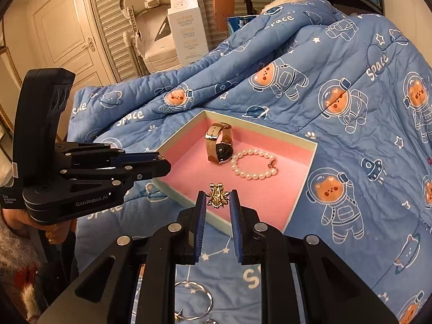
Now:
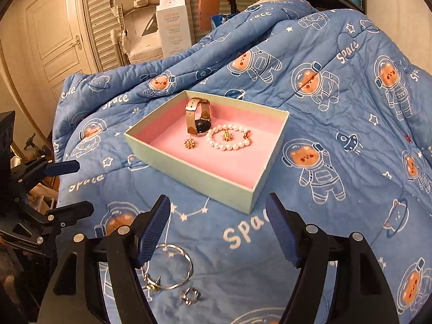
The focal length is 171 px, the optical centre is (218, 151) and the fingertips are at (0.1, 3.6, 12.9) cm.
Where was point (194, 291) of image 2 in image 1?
[213, 322]
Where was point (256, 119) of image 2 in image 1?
[282, 145]
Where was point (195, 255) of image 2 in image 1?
[216, 292]
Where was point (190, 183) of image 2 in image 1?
[212, 224]
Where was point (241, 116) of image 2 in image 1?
[266, 141]
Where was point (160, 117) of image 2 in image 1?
[179, 140]
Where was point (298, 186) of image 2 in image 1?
[319, 226]
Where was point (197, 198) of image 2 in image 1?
[219, 236]
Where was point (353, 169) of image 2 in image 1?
[375, 202]
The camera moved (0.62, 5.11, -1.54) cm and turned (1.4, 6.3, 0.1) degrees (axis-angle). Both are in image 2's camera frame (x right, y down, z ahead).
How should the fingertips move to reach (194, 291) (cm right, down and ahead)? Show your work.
In image 1: (213, 322)
Lens distortion: too large to triangulate
Depth ≈ 11.9 cm
Right of the camera ≈ -2.3 cm
Down from the camera ≈ 13.2 cm
From the fingertips = (right, down, depth) − fingertips = (-2.3, 13.2, 11.9) − (0.1, 3.6, 12.9) = (-2.4, 9.6, -1.0) cm
Between the fingers? no
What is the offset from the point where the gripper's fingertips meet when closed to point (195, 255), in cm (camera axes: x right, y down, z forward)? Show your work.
In image 1: (216, 292)
Lens distortion: too large to triangulate
Depth ≈ 14.7 cm
Right of the camera ≈ -2.3 cm
Down from the camera ≈ 10.4 cm
From the fingertips = (right, down, depth) − fingertips = (-2.3, 10.4, 14.7) − (0.1, 3.6, 12.9) = (-2.4, 6.8, 1.8) cm
Between the fingers? no
